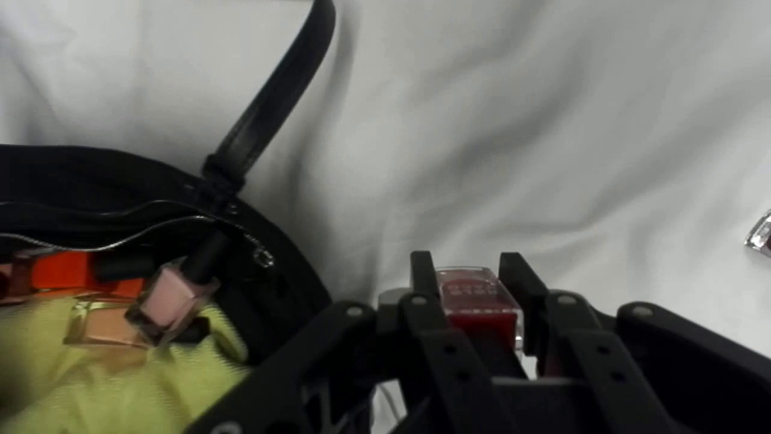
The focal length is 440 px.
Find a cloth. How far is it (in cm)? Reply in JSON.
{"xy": [539, 128], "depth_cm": 26.6}
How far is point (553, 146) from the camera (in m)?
0.268
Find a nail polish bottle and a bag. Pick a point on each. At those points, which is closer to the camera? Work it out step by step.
Nail polish bottle: pixel (177, 291), depth ≈ 24.0 cm
Bag: pixel (92, 199), depth ≈ 21.6 cm
Depths: 21.6 < 24.0
Closer to the camera: bag
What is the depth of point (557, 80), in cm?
25.7
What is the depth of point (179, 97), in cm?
27.0
